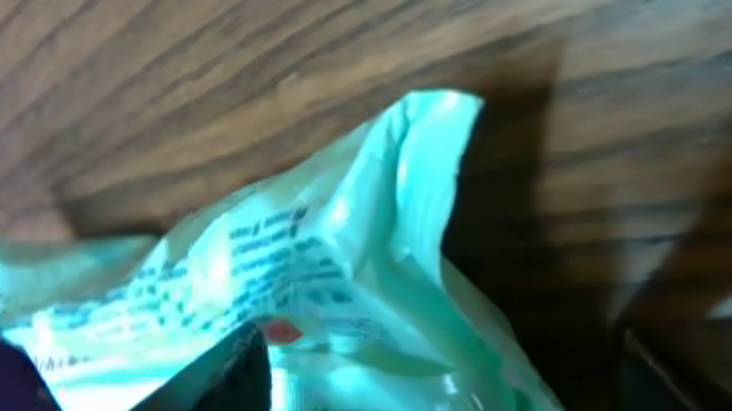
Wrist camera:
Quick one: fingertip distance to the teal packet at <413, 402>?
0.007 metres.
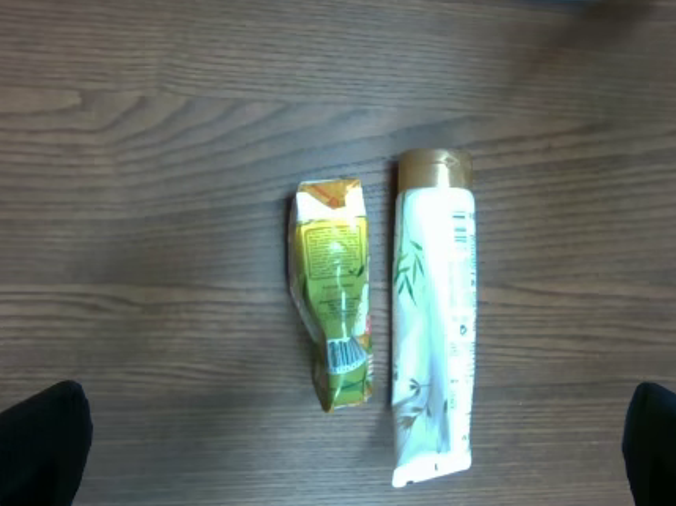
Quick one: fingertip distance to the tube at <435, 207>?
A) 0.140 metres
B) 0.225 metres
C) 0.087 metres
B
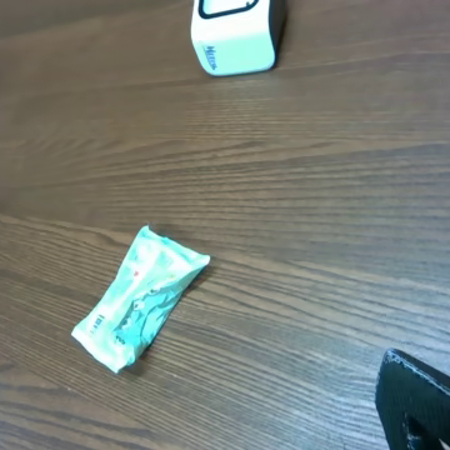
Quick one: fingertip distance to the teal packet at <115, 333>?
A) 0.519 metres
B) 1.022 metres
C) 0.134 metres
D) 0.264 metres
D
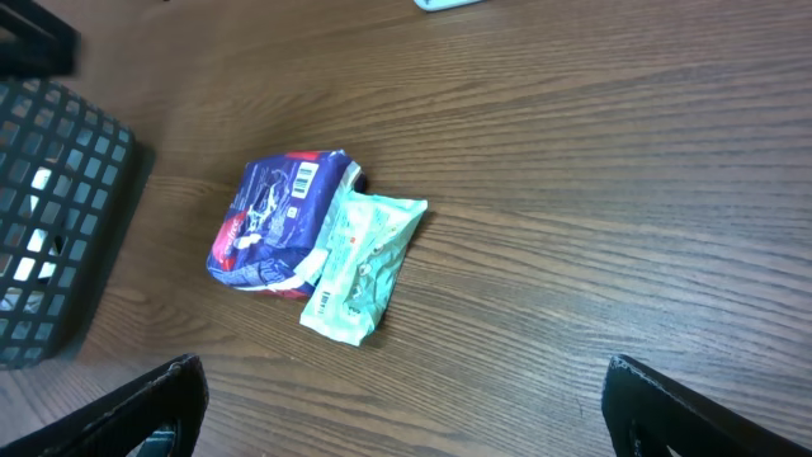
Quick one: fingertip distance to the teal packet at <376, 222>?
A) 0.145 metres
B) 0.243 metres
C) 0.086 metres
B
